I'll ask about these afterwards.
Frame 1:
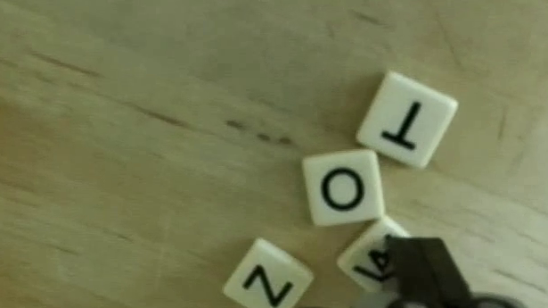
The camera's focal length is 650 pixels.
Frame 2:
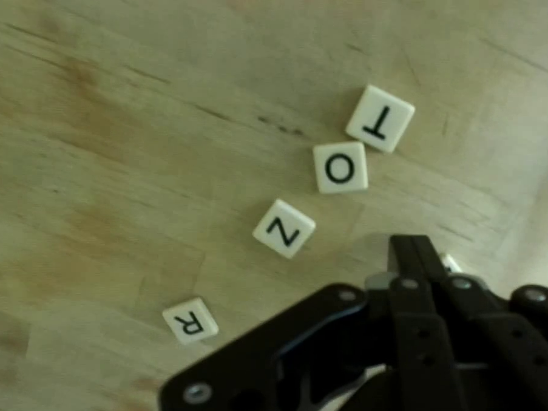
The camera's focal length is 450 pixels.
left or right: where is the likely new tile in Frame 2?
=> right
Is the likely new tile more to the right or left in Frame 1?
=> right
